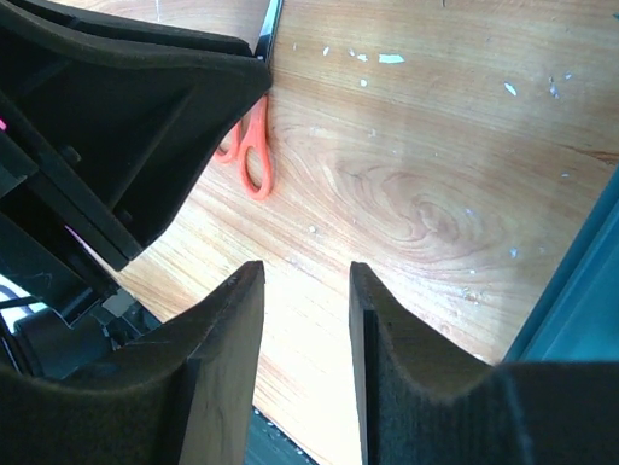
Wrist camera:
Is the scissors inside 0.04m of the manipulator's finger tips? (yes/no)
no

